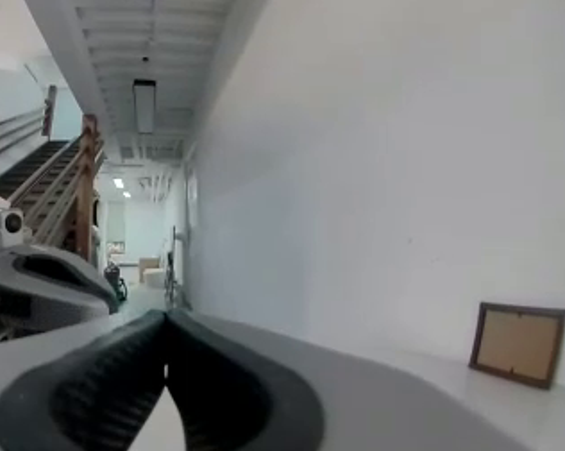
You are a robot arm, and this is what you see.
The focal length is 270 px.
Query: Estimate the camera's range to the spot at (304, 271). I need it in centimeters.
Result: 107.4 centimeters
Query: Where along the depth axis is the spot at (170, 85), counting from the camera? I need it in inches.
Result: 99.5 inches
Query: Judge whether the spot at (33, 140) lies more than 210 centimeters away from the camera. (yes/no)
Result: Yes
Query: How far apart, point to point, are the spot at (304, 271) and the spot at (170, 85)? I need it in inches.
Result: 100.7 inches
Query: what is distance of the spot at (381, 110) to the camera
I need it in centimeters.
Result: 68.5 centimeters
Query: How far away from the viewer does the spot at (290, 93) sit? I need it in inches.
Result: 42.5 inches
